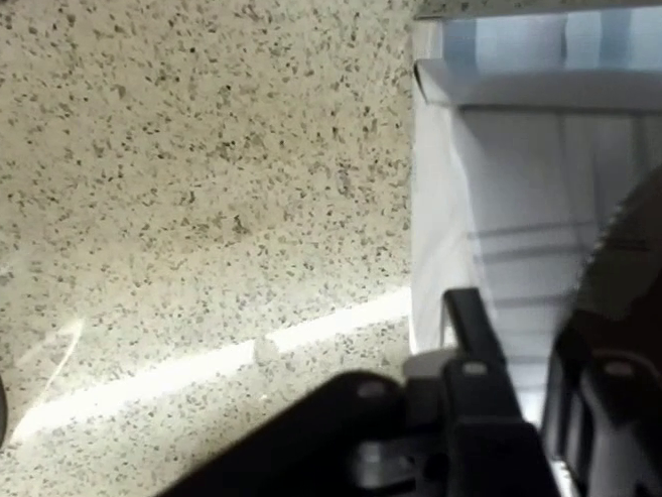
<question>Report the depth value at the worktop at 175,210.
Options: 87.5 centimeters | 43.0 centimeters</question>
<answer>43.0 centimeters</answer>
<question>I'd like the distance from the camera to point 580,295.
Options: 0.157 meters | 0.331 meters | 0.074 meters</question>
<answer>0.157 meters</answer>
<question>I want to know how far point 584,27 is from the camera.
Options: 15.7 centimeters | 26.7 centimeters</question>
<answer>26.7 centimeters</answer>
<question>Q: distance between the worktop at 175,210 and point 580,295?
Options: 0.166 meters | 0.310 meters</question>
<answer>0.310 meters</answer>
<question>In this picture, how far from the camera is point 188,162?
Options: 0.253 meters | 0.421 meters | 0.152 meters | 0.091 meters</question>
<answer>0.421 meters</answer>
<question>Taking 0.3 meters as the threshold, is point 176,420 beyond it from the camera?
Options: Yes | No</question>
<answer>Yes</answer>
